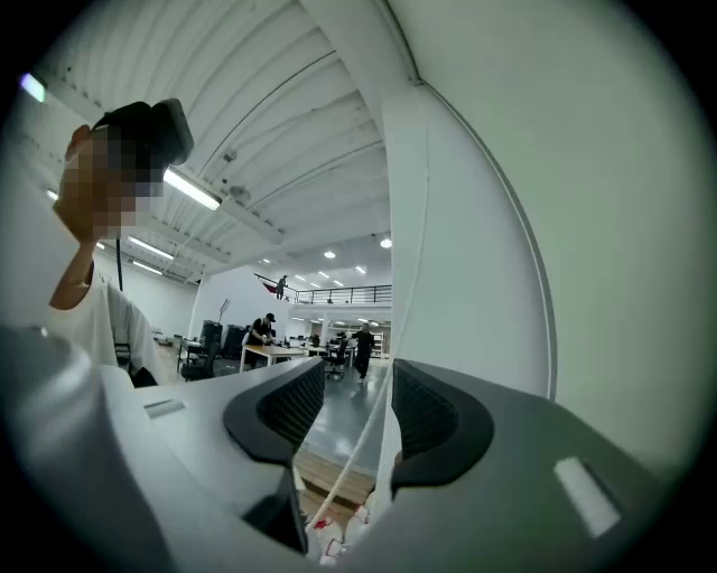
Less than 0.4 m between the lens and the spot at (458, 162)? Reply YES or NO. -> YES
Where along the depth axis is the spot at (429, 151), counting from the camera? Measure in metres. Just the number. -> 0.285
For this photo, is the spot at (322, 156) or the spot at (277, 184) closer to the camera? -> spot at (322, 156)
Which has the larger depth value, the spot at (250, 242) or the spot at (226, 169)? -> spot at (250, 242)
Please tell me the depth of the spot at (466, 171) as seen from the camera. Measure in metres. Just the number. -> 0.237
How far is the spot at (429, 151) away from the spot at (277, 184)? Measure in metres. Just the number. -> 1.611
Checking: how far is the spot at (458, 162) from the spot at (226, 169)? Measure in metres. Just the number. -> 1.907
